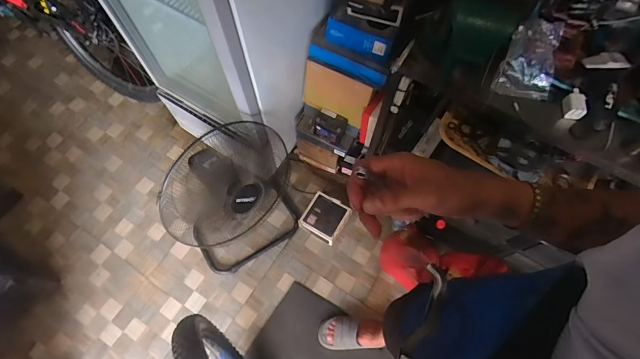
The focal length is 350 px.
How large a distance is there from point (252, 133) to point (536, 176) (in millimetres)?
894

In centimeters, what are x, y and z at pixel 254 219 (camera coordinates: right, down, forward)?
(-28.7, 17.7, 150.5)

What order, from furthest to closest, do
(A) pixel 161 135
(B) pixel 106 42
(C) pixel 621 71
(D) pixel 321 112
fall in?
(A) pixel 161 135 > (B) pixel 106 42 > (D) pixel 321 112 > (C) pixel 621 71

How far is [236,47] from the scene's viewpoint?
2.817ft

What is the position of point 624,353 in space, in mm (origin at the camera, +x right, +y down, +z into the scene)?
(184, 105, 209)

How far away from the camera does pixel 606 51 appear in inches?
30.33

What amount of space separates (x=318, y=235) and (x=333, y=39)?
0.796 m

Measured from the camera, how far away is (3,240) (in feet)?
4.772

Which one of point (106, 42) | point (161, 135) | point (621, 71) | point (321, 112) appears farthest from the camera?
point (161, 135)

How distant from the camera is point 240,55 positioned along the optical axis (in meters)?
0.886

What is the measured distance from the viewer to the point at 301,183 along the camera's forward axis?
1612 millimetres

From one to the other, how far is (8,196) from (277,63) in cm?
135.3

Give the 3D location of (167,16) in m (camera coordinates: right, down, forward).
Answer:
(-0.515, -0.552, 1.167)

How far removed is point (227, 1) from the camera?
746mm

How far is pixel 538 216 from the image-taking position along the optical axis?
1.212ft

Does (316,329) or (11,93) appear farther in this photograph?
(11,93)

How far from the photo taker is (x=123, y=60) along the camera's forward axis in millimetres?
1574

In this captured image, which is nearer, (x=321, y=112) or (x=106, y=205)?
(x=321, y=112)

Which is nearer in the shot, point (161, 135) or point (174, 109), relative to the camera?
point (174, 109)

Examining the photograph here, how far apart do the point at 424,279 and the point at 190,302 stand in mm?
932

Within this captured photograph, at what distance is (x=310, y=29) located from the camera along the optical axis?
119.4cm

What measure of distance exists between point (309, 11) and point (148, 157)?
1027mm

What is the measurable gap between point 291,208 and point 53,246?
1.021 meters
